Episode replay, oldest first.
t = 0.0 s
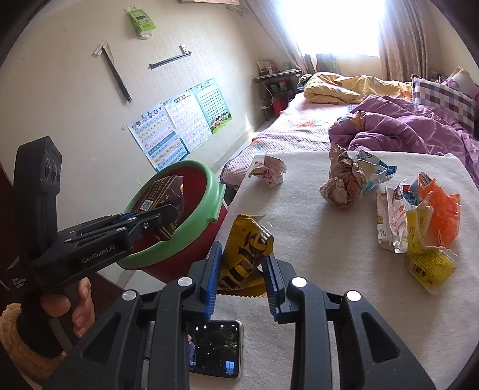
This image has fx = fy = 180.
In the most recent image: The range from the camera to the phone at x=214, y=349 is 6.1 inches.
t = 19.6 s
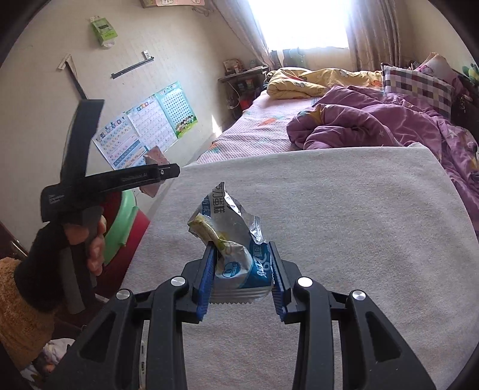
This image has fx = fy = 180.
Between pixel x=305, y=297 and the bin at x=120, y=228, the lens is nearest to pixel x=305, y=297.
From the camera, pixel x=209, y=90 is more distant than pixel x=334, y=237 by 77.7 inches.
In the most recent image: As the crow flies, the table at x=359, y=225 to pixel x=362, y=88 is 47.6 inches.
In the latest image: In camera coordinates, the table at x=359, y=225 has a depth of 7.2 inches.
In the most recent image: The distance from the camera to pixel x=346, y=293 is 5.6 inches.
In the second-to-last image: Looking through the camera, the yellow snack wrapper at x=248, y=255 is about 4.0 inches away.
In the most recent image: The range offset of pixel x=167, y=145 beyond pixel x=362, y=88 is 35.5 inches.
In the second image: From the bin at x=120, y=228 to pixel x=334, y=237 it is 11.6 inches.
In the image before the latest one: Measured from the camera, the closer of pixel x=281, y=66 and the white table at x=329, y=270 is the white table at x=329, y=270.
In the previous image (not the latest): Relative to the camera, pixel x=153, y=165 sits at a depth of 56.7 inches.
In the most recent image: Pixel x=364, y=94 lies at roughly 32.3 inches from the camera.
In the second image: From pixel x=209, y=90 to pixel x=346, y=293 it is 103.7 inches.
